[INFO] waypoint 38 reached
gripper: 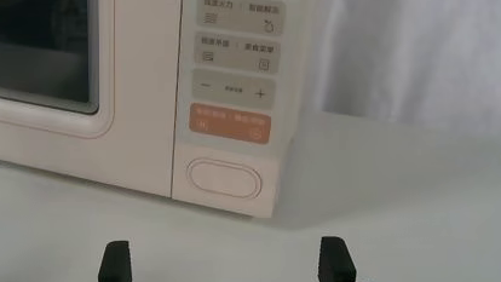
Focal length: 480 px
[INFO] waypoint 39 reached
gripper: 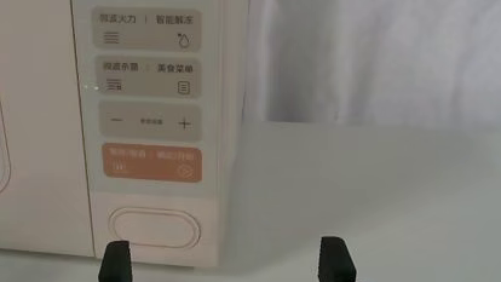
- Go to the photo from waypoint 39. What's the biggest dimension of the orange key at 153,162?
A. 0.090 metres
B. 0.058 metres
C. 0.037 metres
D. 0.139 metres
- B
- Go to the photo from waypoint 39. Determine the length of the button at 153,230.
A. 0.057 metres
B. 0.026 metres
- A
